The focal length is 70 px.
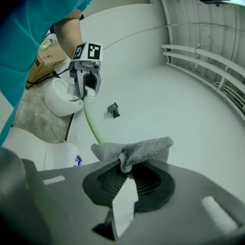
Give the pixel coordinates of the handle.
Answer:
[91, 125]

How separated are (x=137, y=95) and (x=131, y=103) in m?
0.158

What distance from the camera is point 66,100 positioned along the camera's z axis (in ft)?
3.073

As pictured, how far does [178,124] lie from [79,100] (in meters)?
1.345

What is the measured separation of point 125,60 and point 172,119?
152.3 centimetres

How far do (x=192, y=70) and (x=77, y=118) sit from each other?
2534 millimetres

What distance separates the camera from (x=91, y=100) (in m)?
0.258

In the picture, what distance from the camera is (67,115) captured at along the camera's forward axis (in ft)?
4.528

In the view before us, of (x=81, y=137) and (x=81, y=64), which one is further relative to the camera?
(x=81, y=137)

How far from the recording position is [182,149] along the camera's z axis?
0.456m

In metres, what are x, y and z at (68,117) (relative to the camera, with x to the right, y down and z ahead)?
(-1.151, -0.099, 1.395)

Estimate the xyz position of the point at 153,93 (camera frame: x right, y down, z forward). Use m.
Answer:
(0.428, -0.398, 0.904)

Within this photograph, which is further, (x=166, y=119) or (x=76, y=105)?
(x=76, y=105)

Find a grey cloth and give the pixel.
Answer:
(134,149)

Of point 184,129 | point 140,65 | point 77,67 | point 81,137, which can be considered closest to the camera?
point 77,67

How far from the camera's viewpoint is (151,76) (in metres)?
1.194

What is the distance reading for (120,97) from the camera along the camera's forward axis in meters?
1.120

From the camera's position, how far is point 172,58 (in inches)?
44.33

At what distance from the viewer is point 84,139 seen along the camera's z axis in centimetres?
93.3
